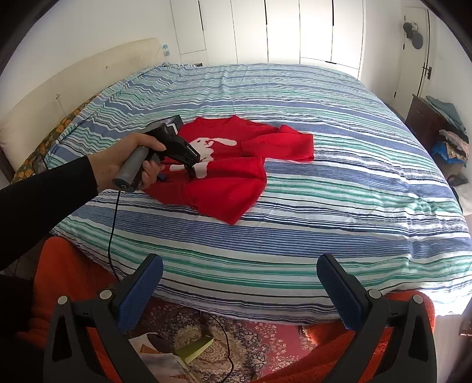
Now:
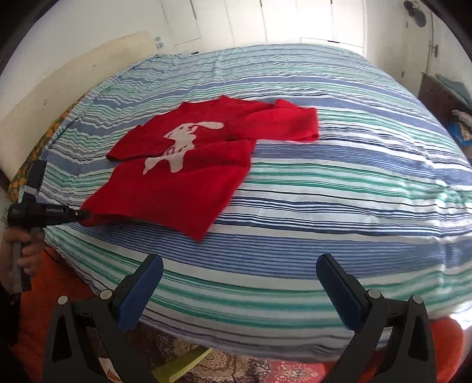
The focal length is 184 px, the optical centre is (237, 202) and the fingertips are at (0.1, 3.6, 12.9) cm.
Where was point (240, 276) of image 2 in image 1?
[260, 255]
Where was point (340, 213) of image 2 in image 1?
[328, 215]
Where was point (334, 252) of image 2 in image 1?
[323, 240]
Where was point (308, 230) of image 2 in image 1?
[305, 225]
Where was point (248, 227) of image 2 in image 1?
[263, 222]
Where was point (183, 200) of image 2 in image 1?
[212, 201]
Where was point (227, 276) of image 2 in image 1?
[250, 255]
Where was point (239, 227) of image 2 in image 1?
[257, 222]
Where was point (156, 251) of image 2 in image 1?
[189, 239]
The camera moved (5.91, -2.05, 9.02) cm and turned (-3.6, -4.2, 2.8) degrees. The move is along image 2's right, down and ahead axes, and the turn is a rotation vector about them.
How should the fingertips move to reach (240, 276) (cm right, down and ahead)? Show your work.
In image 1: (260, 255)
Lens distortion: small
With the camera's turn undone = (260, 255) rotated by (3.6, 4.2, -2.8) degrees = (276, 242)
Parallax in x = 276 - 240 = 36 px
Pixels from centre = 276 - 237 = 39 px
Depth = (focal length · move right - pixels from centre · move ahead) / parallax = (184 · 5.91 - 39 · 9.02) / 36 = (1087.44 - 351.78) / 36 = 735.66 / 36 = 20.4 cm
Right of the camera ≈ 0.4 cm
Down from the camera ≈ 8.7 cm
From the fingertips = (right, down, depth) - fingertips = (0.4, 8.7, 20.4) - (0.1, 3.6, 12.9) = (0.3, 5.1, 7.5) cm
Would closing now pinch that exact spot? no
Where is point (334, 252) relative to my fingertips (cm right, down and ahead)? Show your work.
In image 1: (323, 240)
Lens distortion: too large to triangulate
Estimated depth ≈ 19.8 cm
Right of the camera ≈ 11.9 cm
Down from the camera ≈ 6.2 cm
From the fingertips = (right, down, depth) - fingertips = (11.9, 6.2, 19.8) - (0.1, 3.6, 12.9) = (11.8, 2.6, 6.9) cm
Would closing now pinch that exact spot? no
